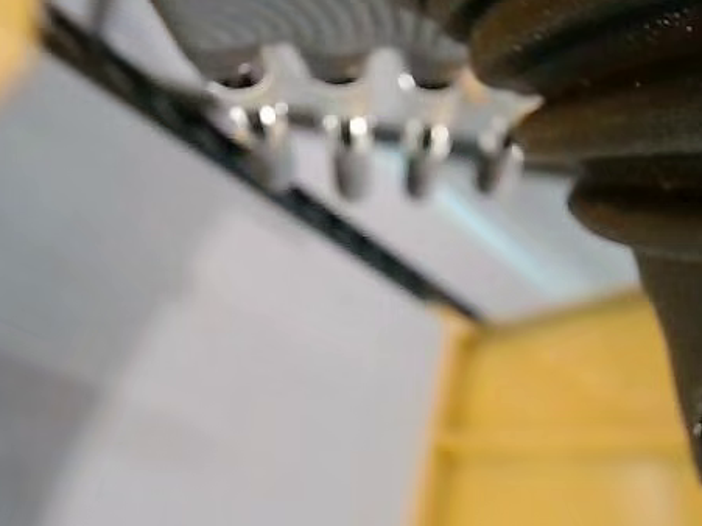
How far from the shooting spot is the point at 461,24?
73 mm

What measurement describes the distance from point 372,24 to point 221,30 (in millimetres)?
30

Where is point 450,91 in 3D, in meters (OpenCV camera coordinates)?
(0.022, -0.039, 0.109)

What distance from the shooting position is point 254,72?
0.113 m

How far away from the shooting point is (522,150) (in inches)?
3.05

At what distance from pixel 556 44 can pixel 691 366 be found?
0.064 meters

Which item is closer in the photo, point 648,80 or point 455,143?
point 648,80

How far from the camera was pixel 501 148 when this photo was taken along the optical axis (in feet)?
0.395

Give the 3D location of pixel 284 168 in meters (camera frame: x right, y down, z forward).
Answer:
(-0.023, -0.032, 0.164)

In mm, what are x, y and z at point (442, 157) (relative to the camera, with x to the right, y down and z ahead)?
(27, -31, 142)

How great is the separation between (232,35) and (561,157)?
0.070 m

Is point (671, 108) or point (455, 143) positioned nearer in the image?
point (671, 108)

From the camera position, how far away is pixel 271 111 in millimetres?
129

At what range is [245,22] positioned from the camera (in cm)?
9.6

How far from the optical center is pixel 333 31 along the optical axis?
0.097 meters

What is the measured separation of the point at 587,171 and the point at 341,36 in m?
0.055

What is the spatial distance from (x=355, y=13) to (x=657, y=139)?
5.9 cm

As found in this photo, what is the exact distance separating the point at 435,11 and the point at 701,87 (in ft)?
0.126

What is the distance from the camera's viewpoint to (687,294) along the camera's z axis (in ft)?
0.239

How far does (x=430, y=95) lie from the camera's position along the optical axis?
11.2 cm
